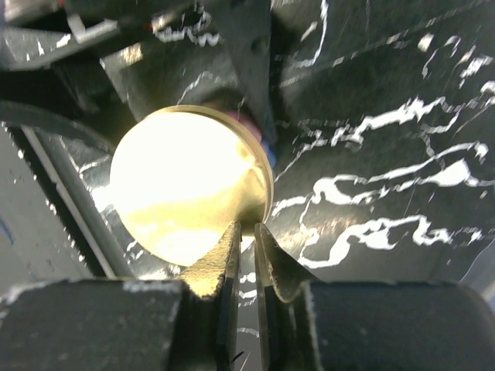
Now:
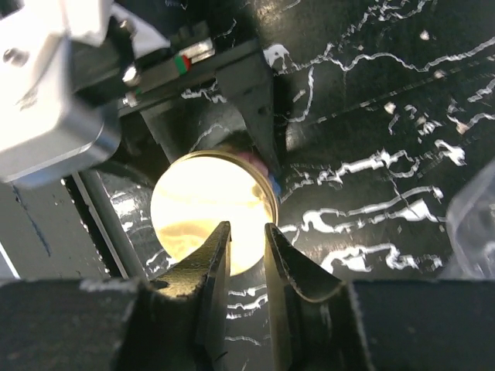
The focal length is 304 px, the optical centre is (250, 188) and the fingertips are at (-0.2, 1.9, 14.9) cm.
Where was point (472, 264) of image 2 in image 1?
out of view
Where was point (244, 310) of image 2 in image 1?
[243, 299]
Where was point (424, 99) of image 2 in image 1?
[469, 28]
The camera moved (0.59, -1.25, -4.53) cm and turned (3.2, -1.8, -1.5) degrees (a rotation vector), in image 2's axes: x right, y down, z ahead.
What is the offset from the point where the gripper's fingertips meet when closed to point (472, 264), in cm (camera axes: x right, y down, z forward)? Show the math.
In image 1: out of view, so can't triangulate
Estimated depth: about 19.6 cm
Right of the camera: about 14.5 cm
Down from the camera: about 5.0 cm
Offset = (right, down, depth) - fingertips = (14.5, 5.0, 19.6) - (-0.2, 1.9, 14.9) = (14.7, 3.1, 4.7) cm
Between the fingers? no
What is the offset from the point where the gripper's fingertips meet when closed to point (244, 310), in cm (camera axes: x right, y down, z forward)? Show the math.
In image 1: (243, 299)
Lens distortion: small
With the camera's turn undone = (243, 299) rotated by (-3.2, 1.8, 1.5) degrees = (249, 319)
Parallax in y = 319 - 310 = 9 px, too small to triangulate
Estimated depth: about 28.9 cm
Right of the camera = (x - centre x) * depth / focal length = (244 - 250) * 28.9 / 304 = -0.6 cm
Down from the camera = (y - centre y) * depth / focal length = (310 - 188) * 28.9 / 304 = 11.6 cm
Offset = (right, down, depth) - fingertips = (-0.6, 11.6, 28.9) - (-0.2, 1.9, 14.9) = (-0.4, 9.7, 14.0) cm
Between the fingers? no
